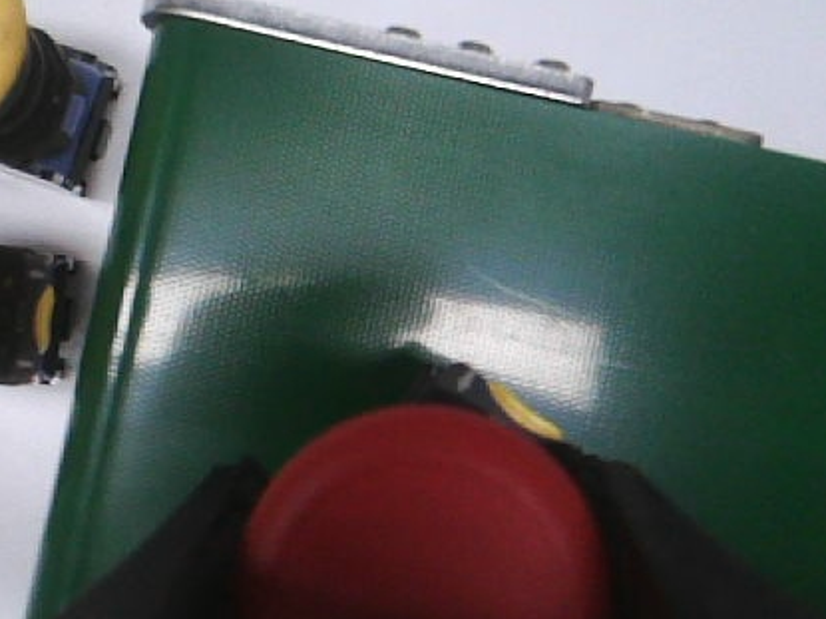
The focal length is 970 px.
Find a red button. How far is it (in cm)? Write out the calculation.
Pixel: (424, 588)
Opposite edges: (241, 603), (606, 603)
Size in the image = 606 − 241 = 365 px
True size ≈ 3.8 cm
Distance from the camera = focal length × true size / size in the image = 970 × 3.8 / 365 = 10.1 cm
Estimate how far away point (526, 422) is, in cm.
15.4
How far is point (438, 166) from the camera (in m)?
0.173
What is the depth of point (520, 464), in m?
0.104
